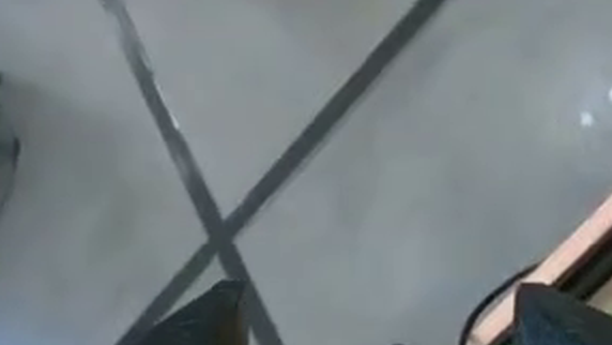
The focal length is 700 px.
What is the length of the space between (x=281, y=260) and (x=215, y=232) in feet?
0.981

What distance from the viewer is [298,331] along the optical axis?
1725 mm

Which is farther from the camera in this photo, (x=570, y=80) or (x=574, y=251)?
(x=570, y=80)

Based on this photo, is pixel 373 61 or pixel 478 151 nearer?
pixel 478 151

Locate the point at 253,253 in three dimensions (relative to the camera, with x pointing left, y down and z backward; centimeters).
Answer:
(14.4, 22.6, -192.0)

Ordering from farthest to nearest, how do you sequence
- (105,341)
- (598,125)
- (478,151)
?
(105,341)
(478,151)
(598,125)

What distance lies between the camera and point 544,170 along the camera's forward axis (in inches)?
56.15

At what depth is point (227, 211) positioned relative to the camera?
2044 millimetres

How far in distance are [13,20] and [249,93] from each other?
1.966 meters

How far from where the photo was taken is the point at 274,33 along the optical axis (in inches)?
85.29

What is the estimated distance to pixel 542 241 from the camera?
1.375 metres

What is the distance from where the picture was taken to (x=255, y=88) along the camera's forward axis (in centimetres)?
214.3

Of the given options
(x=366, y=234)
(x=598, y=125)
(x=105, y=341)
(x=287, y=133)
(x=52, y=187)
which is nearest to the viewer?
(x=598, y=125)

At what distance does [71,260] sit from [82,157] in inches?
16.20

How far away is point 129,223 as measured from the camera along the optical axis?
2.351 meters

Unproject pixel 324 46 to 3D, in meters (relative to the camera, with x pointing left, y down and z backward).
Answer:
(-0.053, -0.360, -1.995)

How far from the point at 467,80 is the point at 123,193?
4.365 ft

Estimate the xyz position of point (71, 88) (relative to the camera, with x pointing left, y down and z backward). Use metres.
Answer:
(0.978, -0.348, -2.927)

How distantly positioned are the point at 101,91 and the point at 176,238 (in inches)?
35.42

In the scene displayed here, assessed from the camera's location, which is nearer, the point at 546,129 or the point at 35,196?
the point at 546,129

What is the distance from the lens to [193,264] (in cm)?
207.3

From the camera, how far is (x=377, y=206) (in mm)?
1685

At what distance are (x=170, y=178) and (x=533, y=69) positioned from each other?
1238mm
